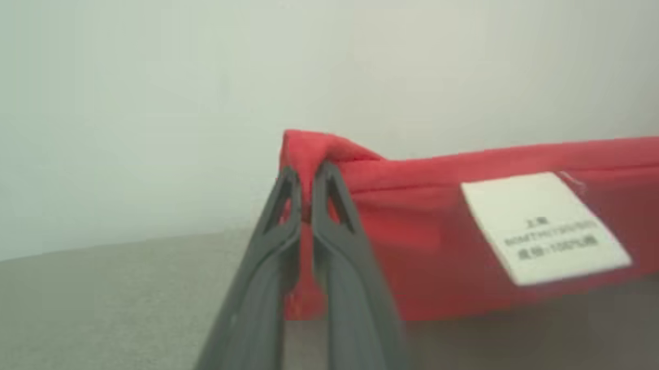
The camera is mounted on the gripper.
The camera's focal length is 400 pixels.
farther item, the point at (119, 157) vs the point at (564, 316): the point at (119, 157)
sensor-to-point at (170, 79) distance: 504mm
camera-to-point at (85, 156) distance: 518mm
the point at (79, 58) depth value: 470mm
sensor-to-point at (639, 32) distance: 612mm
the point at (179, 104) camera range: 519mm
